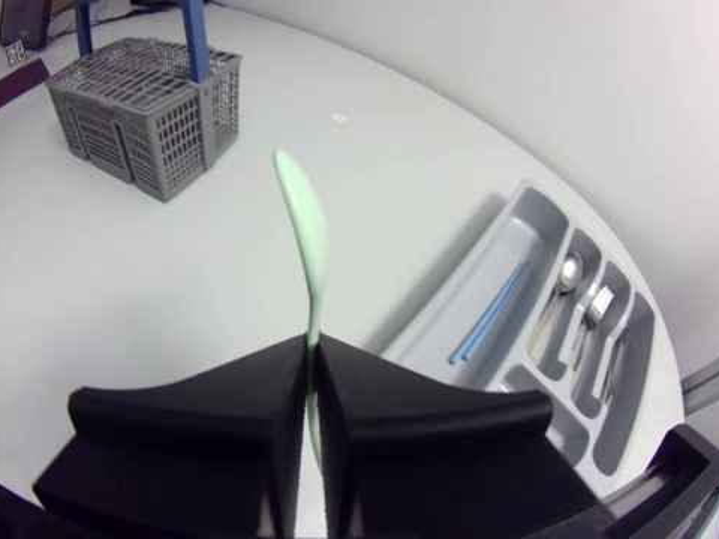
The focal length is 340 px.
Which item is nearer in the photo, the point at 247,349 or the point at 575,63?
the point at 247,349

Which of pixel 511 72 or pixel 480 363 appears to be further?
pixel 511 72

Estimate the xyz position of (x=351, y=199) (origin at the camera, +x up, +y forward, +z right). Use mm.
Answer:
(79, 383, -9)

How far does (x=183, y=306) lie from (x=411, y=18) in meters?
0.66

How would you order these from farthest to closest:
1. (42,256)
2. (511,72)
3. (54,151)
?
(511,72)
(54,151)
(42,256)

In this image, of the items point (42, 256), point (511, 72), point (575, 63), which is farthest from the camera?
point (511, 72)

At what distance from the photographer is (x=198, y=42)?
0.23m

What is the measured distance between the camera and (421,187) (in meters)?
0.43

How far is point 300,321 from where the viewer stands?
289 mm

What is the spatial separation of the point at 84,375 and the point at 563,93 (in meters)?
0.77

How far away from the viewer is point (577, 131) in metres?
0.50

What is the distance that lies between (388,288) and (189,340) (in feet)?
0.62

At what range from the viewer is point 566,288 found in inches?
14.82

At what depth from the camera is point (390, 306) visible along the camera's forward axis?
12.55 inches

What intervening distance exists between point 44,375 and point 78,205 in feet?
0.67

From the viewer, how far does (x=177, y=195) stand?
1.082ft

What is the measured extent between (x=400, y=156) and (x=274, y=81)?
26.2cm

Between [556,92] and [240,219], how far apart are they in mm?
571

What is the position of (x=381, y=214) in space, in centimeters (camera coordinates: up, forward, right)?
(6.1, 38.2, 2.5)

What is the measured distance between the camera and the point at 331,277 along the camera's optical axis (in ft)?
1.05

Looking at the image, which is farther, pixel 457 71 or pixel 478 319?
pixel 457 71

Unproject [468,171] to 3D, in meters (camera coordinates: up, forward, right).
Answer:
(0.143, 0.477, 0.165)

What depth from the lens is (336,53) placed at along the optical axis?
0.63 m
